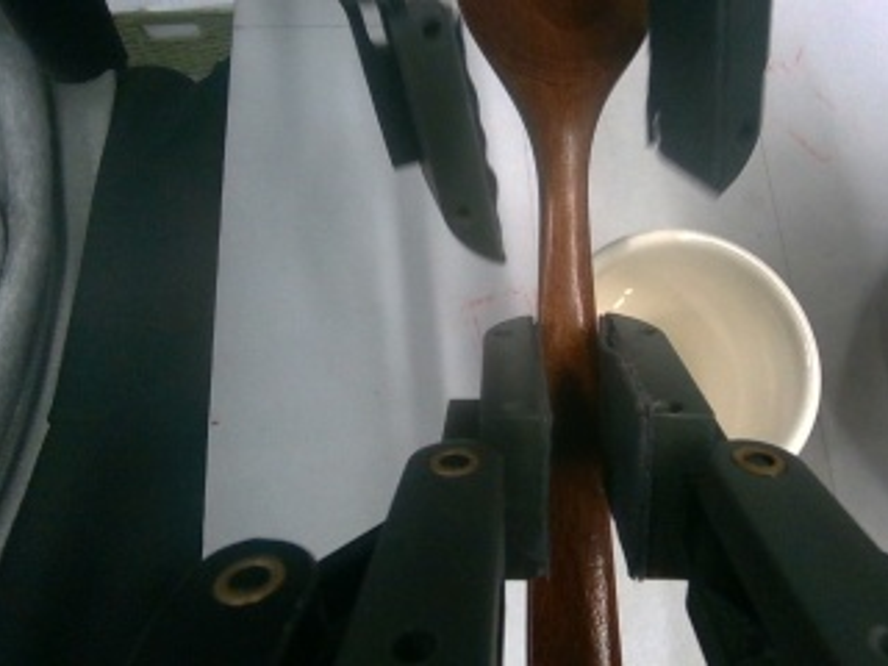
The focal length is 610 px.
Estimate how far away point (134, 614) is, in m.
0.225
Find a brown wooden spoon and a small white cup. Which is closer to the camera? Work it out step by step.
Brown wooden spoon: pixel (559, 45), depth ~ 9.1 cm
Small white cup: pixel (681, 281), depth ~ 15.5 cm
Compare the depths: 9.1 < 15.5
Closer: brown wooden spoon
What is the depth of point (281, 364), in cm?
19.5
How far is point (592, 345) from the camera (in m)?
0.094
